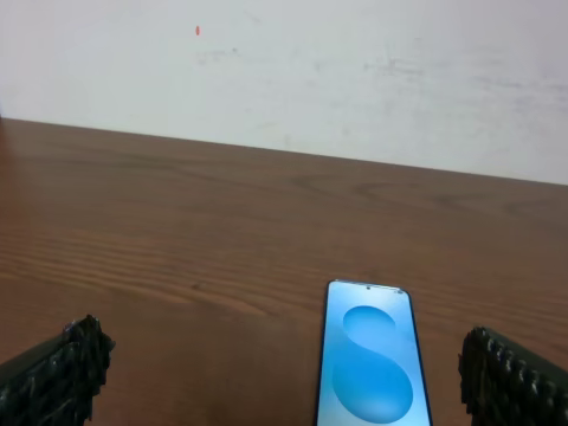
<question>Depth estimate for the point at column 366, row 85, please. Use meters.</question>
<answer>0.556 m</answer>
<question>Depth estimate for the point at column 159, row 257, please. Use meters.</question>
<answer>0.378 m</answer>
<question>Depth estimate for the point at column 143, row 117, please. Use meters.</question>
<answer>0.624 m</answer>
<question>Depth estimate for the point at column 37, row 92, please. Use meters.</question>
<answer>0.627 m</answer>
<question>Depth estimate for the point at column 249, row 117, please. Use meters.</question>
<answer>0.603 m</answer>
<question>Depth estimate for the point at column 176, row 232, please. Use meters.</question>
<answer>0.415 m</answer>
